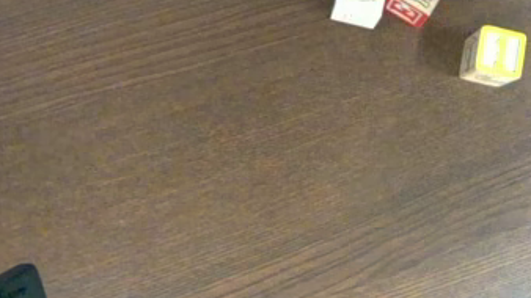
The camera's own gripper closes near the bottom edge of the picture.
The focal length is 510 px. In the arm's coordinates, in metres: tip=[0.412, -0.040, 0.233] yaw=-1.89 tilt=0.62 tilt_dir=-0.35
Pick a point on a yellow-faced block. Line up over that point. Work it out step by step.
Yellow-faced block: pixel (495, 46)
Spot straight below the gripper: (291, 221)
Error right in the image ≈ 0.128 m
Error up in the image ≈ 0.111 m
Image right, in the arm's axes = (cos(yaw), sin(yaw)) = (cos(-1.89), sin(-1.89)) = (-0.314, -0.949)
Image up, in the arm's axes = (-sin(yaw), cos(yaw)) = (0.949, -0.314)
Move = error right × image right + error up × image up = 0.128 × (-0.314, -0.949) + 0.111 × (0.949, -0.314) = (0.065, -0.156) m
Goal = tip + move = (0.412, -0.040) + (0.065, -0.156) = (0.477, -0.196) m
Length of the move = √(0.065² + (-0.156)²) = 0.169 m
Lined up already (within 0.02 m)? 0.169 ≥ 0.02, so no
